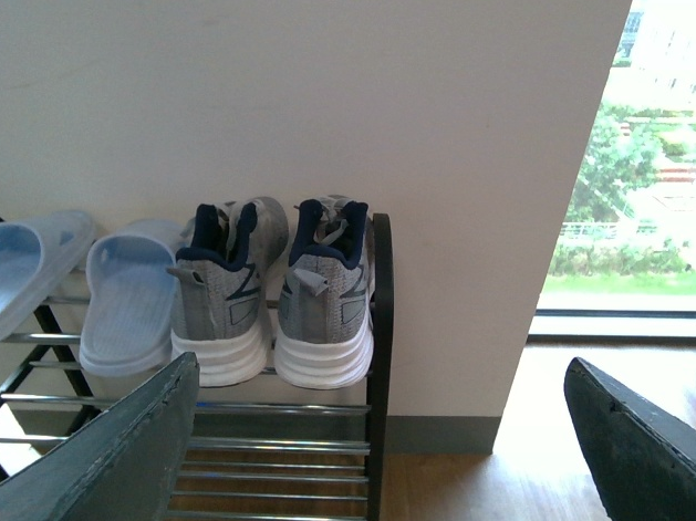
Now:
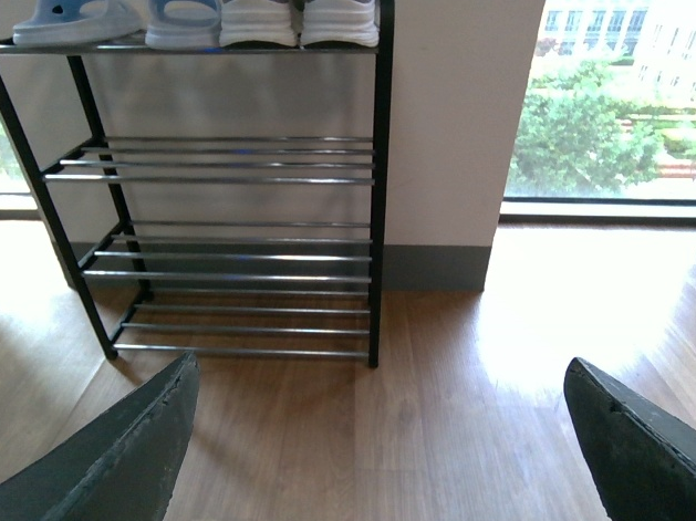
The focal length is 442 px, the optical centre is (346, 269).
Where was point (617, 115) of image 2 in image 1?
[616, 119]
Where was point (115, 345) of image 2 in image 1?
hidden
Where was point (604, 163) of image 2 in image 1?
[603, 169]
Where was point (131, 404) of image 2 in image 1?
on the gripper
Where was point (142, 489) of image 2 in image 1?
on the gripper
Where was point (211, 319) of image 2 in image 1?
hidden
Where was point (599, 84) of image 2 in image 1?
hidden
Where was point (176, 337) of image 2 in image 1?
hidden
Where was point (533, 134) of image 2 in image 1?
hidden
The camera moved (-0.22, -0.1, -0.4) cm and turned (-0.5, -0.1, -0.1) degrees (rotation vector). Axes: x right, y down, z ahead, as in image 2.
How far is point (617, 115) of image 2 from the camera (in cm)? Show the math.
In image 1: (616, 119)
Lens distortion: small
Corrected for the turn = (616, 119) rotated by (0.5, 0.1, 0.1) degrees = (618, 115)
Disparity in x = 618 - 617 = 1 px, too small to triangulate
Depth by eye ≈ 111.2 cm
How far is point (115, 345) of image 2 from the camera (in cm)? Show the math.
In image 1: hidden, so can't triangulate
Depth by eye ≈ 81.4 cm
